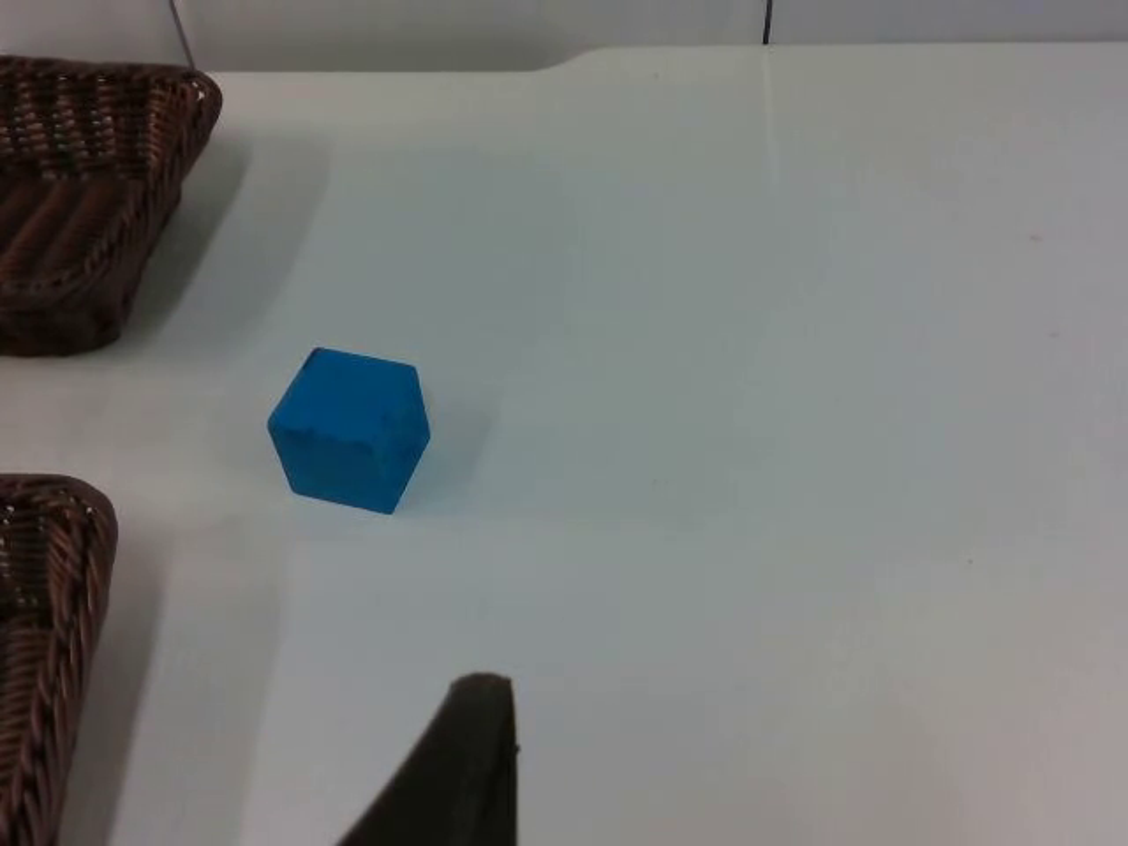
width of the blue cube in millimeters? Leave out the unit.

72

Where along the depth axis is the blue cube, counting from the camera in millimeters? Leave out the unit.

450

